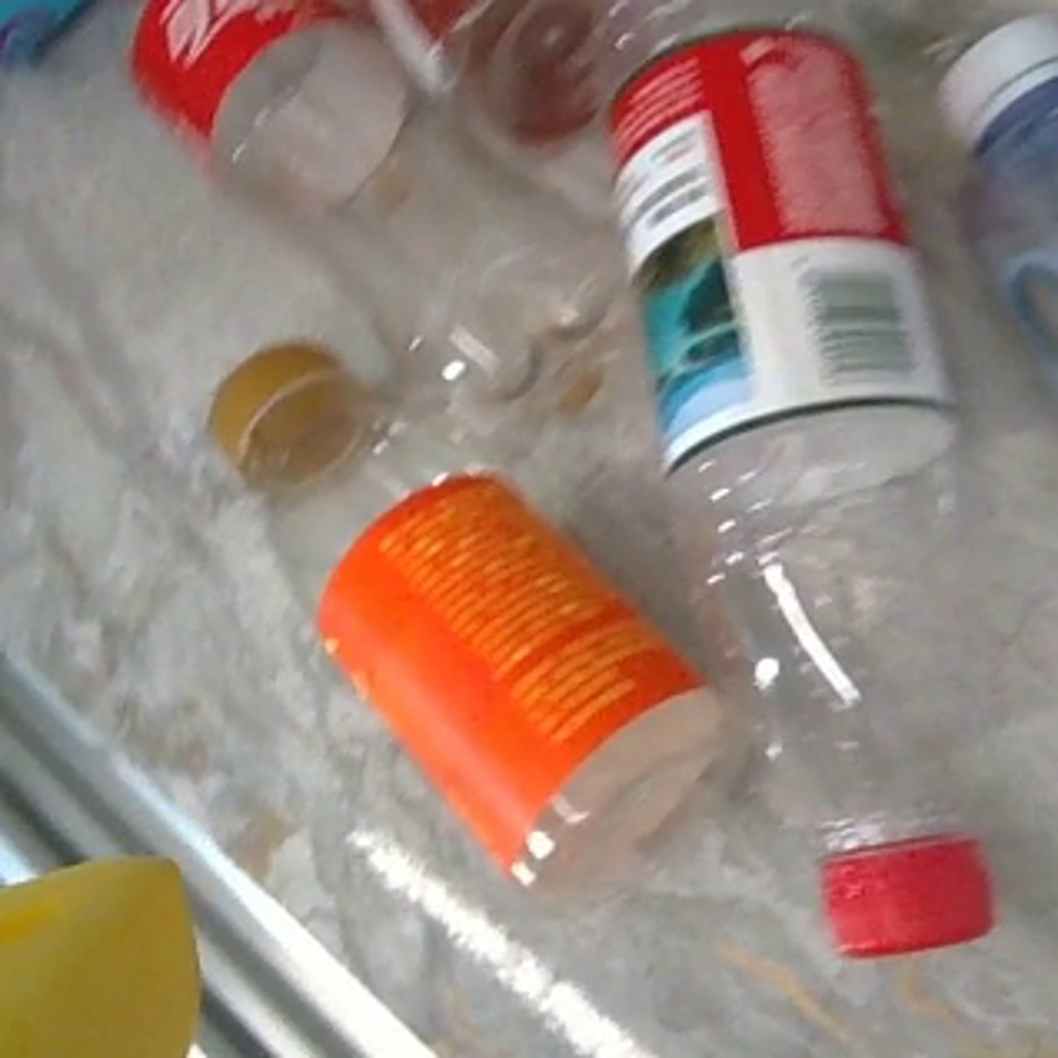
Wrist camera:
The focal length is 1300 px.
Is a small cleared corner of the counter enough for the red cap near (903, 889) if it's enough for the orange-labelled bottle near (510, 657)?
yes
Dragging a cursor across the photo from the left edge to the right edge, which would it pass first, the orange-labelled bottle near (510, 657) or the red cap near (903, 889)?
the orange-labelled bottle
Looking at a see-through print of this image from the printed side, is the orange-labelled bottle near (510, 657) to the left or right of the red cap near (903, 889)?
left
